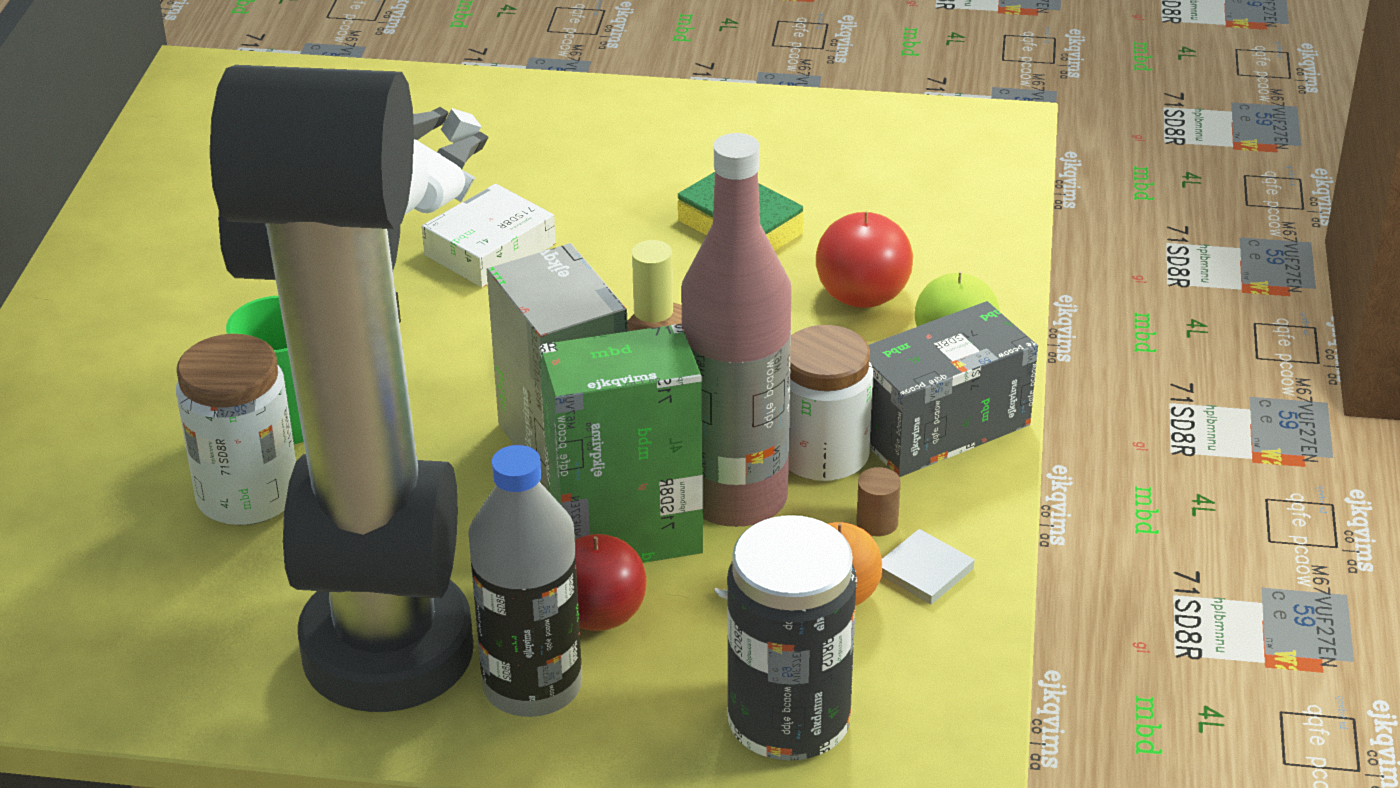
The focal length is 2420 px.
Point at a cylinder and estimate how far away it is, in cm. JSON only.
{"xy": [878, 501], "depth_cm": 171.5}
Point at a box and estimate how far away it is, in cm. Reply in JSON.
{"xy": [627, 438], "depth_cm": 164.1}
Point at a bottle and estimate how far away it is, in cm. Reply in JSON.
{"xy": [525, 591], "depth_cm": 152.9}
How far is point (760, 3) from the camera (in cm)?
357.2
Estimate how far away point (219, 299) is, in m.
1.969
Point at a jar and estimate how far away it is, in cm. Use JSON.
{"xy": [829, 403], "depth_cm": 173.1}
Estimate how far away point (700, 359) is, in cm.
166.2
